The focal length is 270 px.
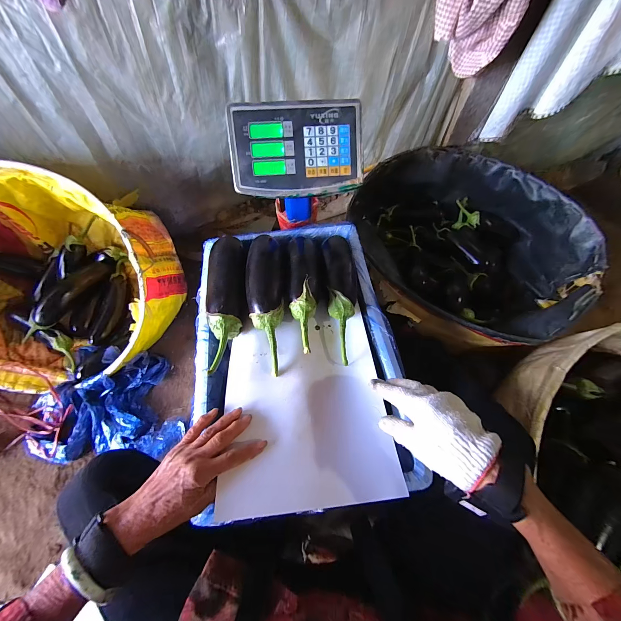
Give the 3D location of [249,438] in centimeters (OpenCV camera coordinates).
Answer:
(-8.5, 17.7, 37.4)

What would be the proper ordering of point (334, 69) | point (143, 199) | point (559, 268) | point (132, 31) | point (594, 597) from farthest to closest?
point (143, 199), point (559, 268), point (334, 69), point (132, 31), point (594, 597)

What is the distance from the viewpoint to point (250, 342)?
47.3 centimetres

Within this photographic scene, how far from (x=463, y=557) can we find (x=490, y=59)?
0.881 meters

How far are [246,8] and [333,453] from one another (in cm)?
84.9

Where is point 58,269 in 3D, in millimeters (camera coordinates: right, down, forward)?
(-720, -117, 774)

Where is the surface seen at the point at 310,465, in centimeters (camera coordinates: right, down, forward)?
(0.0, 21.1, 36.8)

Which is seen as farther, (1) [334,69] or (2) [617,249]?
(2) [617,249]

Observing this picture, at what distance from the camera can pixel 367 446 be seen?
40.4cm

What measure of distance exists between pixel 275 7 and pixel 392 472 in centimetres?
89.0

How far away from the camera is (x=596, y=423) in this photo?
0.546 meters

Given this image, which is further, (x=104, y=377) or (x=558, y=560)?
(x=104, y=377)

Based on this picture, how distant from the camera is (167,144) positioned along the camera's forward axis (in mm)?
727

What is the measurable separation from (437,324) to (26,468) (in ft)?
3.419

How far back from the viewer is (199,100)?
25.93 inches

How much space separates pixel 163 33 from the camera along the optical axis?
1.814 ft

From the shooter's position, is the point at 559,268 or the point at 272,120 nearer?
the point at 272,120

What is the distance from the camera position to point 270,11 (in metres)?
0.561

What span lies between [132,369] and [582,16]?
49.60 inches

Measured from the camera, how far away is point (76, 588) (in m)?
0.246

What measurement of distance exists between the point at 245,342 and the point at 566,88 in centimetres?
87.5

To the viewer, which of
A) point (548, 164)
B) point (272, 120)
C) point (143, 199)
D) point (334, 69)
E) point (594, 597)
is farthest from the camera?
point (548, 164)

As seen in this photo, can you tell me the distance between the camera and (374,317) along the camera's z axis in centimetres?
51.5
